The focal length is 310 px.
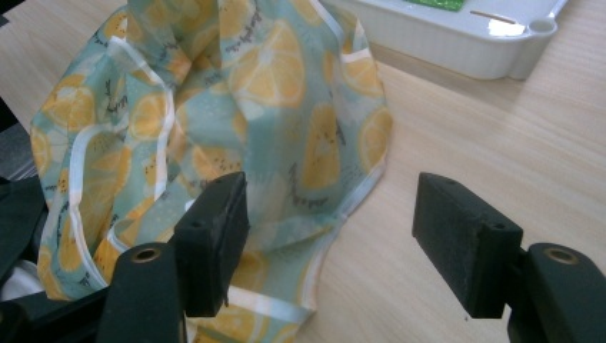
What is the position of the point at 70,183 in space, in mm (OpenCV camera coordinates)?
(-153, 8, 203)

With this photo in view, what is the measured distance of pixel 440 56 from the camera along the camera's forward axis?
0.734 ft

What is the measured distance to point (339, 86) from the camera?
200 mm

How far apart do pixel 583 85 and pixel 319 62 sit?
0.180 metres

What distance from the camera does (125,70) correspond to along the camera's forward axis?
0.251 metres

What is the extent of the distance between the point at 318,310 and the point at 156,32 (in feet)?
0.781

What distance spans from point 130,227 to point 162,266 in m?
0.154

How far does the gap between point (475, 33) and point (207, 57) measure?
207mm

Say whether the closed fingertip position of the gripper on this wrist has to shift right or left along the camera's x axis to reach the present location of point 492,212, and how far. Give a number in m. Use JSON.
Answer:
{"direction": "right", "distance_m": 0.036}

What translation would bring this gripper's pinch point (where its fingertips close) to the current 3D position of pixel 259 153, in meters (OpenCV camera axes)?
(-0.031, -0.016, 0.046)

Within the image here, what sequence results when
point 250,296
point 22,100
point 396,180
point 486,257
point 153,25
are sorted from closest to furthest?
point 486,257 → point 250,296 → point 396,180 → point 153,25 → point 22,100

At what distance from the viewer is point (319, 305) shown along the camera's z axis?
0.556ft

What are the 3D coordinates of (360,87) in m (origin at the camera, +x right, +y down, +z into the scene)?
(0.039, -0.056, 0.207)

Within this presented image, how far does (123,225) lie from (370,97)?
0.587 ft

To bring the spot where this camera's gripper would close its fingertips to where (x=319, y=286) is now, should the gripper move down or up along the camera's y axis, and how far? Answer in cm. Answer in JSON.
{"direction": "down", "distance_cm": 5.8}

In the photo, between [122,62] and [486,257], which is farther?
[122,62]

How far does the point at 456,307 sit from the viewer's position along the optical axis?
0.156m

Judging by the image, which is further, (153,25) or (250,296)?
(153,25)

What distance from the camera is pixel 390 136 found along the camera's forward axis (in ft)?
0.700

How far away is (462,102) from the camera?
0.217 m

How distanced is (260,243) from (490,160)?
0.149 m

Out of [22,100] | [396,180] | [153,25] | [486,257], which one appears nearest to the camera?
[486,257]

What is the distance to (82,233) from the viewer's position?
19.2 centimetres

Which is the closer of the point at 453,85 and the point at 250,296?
the point at 250,296

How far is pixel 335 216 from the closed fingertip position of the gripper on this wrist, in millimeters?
83

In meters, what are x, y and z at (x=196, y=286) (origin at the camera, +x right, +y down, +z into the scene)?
(-0.024, 0.026, 0.069)

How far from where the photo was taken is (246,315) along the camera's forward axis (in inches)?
6.43
